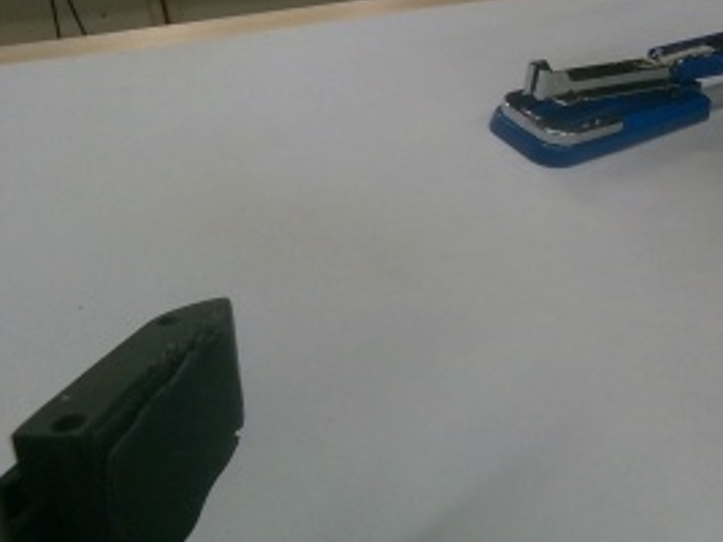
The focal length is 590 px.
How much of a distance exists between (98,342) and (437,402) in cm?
11.2

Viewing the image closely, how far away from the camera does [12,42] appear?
50.12 inches

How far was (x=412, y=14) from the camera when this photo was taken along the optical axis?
1.460ft

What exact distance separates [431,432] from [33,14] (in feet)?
4.604

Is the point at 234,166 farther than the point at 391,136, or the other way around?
the point at 391,136

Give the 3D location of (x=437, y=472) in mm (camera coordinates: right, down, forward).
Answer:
(21, 57, 162)

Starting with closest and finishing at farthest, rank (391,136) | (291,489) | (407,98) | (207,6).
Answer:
1. (291,489)
2. (391,136)
3. (407,98)
4. (207,6)

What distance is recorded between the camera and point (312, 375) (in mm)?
190

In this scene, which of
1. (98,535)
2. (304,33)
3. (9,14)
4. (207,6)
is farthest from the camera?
(207,6)

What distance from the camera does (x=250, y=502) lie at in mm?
158

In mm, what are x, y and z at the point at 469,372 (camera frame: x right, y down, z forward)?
(36, 33, 189)

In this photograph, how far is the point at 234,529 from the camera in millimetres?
152

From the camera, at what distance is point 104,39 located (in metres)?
0.457

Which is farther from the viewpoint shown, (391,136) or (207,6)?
(207,6)

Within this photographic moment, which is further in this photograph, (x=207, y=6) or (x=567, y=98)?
(x=207, y=6)

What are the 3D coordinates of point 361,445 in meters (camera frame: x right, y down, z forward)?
(0.000, 0.051, 0.170)

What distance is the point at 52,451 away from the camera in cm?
6.1

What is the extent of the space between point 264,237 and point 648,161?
19.8 cm

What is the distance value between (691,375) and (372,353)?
0.355ft

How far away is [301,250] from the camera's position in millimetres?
237

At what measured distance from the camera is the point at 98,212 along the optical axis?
0.843 feet

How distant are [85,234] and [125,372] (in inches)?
7.57

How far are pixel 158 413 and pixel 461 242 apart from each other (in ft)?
0.603
